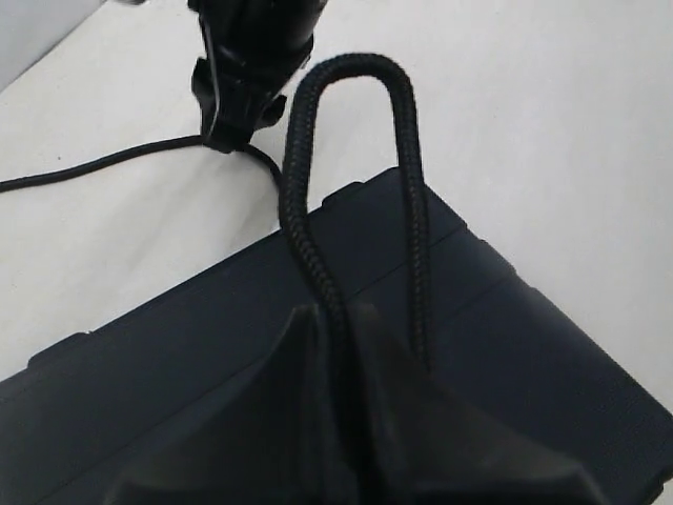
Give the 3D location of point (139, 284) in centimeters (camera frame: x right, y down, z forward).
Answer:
(-13.3, 3.8, 35.3)

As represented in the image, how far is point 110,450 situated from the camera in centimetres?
23.7

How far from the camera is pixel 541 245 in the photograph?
0.387 meters

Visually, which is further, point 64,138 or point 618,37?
point 618,37

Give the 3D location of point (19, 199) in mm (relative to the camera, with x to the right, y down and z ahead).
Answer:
(-236, -22, 392)

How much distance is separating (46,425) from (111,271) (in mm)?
133

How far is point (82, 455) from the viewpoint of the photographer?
0.771 feet

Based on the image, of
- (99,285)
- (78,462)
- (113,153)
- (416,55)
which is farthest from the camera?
(416,55)

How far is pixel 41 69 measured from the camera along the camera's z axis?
0.475 m

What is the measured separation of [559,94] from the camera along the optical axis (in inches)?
19.31

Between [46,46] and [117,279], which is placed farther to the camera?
[46,46]

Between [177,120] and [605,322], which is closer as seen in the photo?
[605,322]

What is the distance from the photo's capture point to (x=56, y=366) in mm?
255

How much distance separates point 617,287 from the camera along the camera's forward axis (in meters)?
0.369

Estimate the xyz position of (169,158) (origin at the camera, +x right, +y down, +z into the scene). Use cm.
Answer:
(-13.4, -5.7, 42.1)

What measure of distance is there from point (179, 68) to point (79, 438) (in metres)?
0.350

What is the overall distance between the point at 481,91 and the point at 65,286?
1.263 feet

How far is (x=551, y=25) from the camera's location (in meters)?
0.556

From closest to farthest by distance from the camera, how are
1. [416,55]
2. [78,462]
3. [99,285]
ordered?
1. [78,462]
2. [99,285]
3. [416,55]

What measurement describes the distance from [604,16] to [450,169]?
1.005 feet

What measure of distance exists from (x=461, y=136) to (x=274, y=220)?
18.3 cm

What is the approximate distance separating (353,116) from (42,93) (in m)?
0.273

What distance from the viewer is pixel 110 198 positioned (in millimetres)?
395
